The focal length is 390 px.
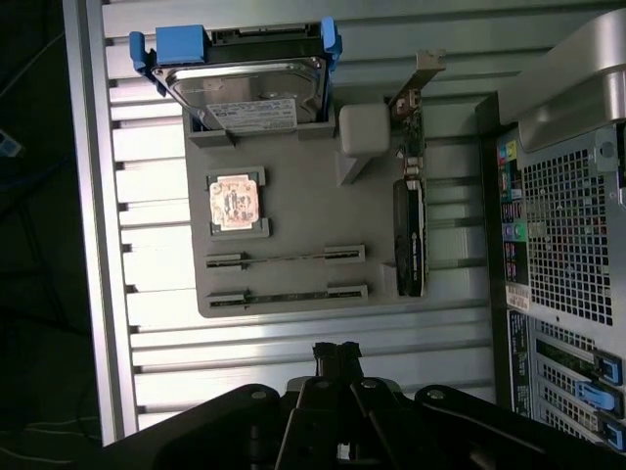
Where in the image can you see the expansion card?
[411, 235]

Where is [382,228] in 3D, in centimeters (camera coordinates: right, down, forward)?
(6.6, -1.0, 36.0)

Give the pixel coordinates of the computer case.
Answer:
(568, 224)

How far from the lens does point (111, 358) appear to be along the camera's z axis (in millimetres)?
370

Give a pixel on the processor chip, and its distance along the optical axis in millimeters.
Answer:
[234,200], 347 millimeters

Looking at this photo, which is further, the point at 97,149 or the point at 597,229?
the point at 97,149

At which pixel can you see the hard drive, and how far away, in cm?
[250, 93], 24.9 cm

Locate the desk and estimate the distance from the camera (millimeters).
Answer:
(294,333), 368 millimeters

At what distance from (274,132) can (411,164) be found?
0.127 m

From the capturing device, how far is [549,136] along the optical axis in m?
0.275

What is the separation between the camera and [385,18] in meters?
0.362

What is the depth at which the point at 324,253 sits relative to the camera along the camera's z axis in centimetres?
35.1

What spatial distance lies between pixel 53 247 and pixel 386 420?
1335mm

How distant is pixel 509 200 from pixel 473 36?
16.0cm

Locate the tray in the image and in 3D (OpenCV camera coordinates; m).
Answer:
(294, 224), at (-0.016, -0.014, 0.360)

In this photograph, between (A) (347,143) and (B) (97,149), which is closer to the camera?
(A) (347,143)

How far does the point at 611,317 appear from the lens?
0.230 m

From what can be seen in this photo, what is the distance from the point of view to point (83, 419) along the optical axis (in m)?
1.191

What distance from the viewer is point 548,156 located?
0.914 feet

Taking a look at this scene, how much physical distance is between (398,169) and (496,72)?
5.19 inches

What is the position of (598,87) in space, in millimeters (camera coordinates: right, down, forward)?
(165, -88, 219)

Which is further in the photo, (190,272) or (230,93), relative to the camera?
(190,272)

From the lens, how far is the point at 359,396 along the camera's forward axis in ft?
0.339
